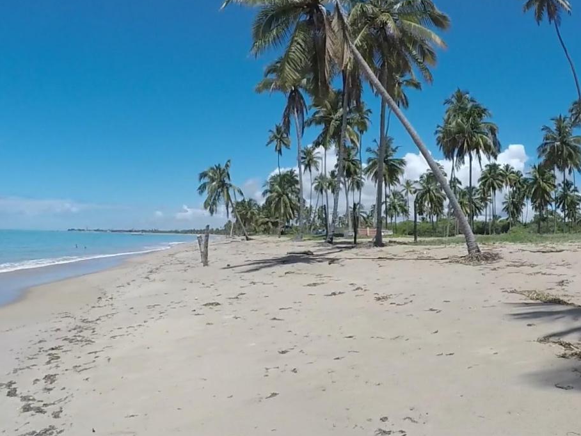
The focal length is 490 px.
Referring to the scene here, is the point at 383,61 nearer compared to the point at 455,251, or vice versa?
the point at 455,251

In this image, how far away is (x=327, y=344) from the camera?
5.93 m

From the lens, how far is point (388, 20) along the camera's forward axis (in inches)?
677

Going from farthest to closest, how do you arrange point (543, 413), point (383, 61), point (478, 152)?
point (478, 152)
point (383, 61)
point (543, 413)

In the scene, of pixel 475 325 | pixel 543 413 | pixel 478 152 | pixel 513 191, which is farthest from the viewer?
pixel 513 191

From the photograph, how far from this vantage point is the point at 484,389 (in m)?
3.81

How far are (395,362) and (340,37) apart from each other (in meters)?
13.2

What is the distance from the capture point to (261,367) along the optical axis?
5381 mm

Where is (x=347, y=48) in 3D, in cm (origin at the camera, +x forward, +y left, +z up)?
(1618, -192, 560)

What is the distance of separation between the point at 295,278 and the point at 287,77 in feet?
23.9

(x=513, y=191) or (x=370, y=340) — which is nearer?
(x=370, y=340)

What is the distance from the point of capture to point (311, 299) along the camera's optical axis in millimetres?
9433

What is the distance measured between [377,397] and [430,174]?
56968mm

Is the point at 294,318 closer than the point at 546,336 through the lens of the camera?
No

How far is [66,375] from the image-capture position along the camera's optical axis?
617cm

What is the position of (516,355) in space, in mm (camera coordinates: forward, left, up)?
(4415, -2139, -1300)

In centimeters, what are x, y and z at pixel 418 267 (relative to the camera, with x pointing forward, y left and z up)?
(1267, -340, -131)

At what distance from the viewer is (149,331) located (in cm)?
817

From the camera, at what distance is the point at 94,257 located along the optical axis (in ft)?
118

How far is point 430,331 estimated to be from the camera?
5.81 m

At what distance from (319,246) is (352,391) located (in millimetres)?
23626

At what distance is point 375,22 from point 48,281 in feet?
52.9

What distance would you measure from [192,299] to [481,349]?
7595 millimetres
